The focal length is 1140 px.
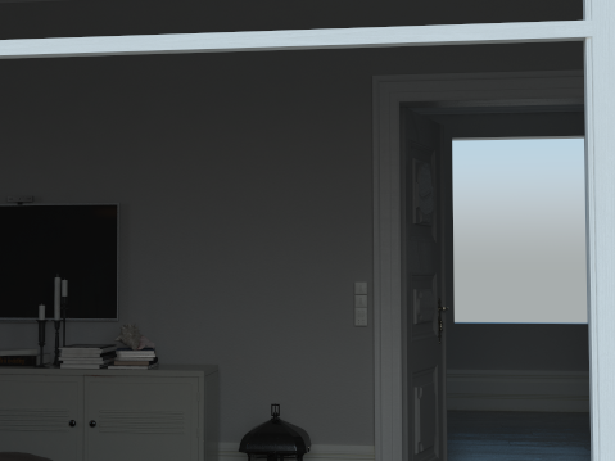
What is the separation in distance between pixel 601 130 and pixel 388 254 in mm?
4521

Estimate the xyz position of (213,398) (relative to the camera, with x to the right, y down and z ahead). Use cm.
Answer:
(-46, 82, 552)

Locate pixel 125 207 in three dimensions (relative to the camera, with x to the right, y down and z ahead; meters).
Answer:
(-0.95, -0.12, 5.87)

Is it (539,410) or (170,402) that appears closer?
(170,402)

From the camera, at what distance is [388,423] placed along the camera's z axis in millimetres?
5677

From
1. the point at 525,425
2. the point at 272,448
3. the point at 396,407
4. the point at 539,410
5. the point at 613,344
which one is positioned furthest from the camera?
the point at 539,410

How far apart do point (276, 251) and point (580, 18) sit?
1.90 metres

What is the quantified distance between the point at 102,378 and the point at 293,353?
3.27ft

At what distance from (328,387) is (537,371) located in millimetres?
4890

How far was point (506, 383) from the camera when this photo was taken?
10.2m

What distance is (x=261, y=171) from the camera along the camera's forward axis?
5807 mm

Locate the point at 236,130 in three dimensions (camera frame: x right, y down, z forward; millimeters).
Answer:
(-364, -515, 5829)

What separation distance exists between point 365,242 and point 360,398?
0.78 metres

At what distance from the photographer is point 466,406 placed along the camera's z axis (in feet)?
33.5

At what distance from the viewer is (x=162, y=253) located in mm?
5842

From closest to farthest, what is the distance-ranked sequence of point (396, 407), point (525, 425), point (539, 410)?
1. point (396, 407)
2. point (525, 425)
3. point (539, 410)

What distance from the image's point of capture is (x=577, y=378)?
10.2 meters

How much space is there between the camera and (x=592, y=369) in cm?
119

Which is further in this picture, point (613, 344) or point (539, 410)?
point (539, 410)

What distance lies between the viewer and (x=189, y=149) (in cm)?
585

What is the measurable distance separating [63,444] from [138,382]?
47cm

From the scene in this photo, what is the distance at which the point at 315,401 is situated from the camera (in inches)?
226
